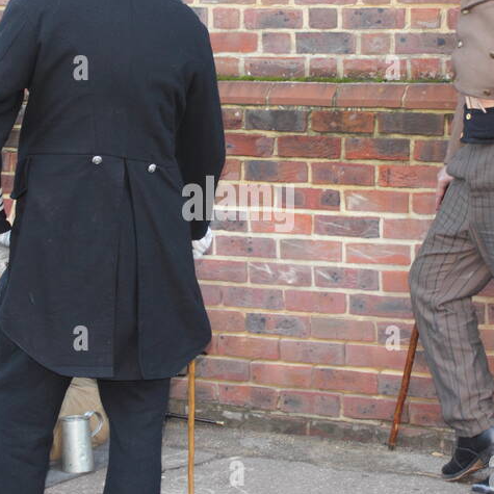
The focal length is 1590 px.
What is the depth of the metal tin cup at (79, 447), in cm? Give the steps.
Edges: (78, 414), (82, 474)
Physical size ≈ 23.4 cm
Size in the image = √((82 − 78)² + (474 − 414)²) = 60 px
Depth = focal length × physical size ÷ size in the image = 1590 × 23.4 ÷ 60 = 620.1 cm
